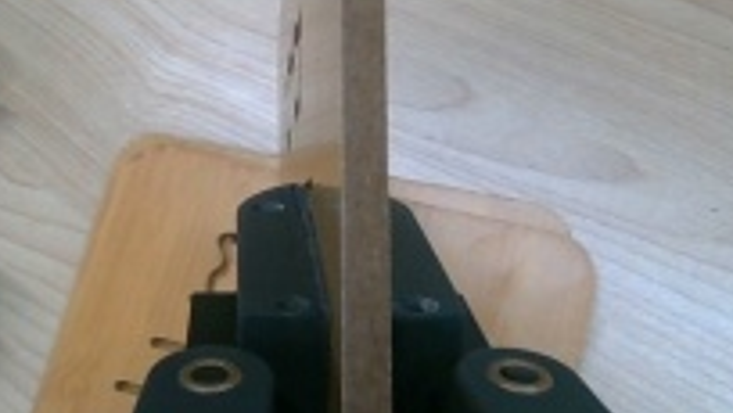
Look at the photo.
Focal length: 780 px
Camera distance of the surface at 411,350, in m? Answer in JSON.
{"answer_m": 0.080}
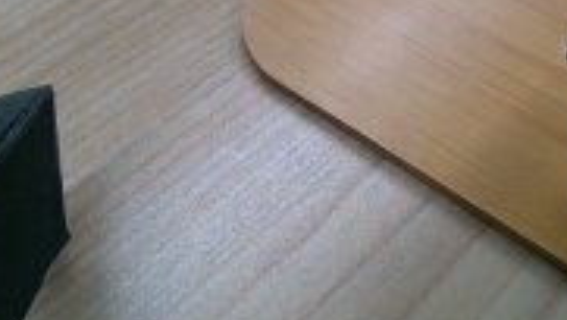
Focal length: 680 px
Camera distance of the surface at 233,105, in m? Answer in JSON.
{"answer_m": 0.116}
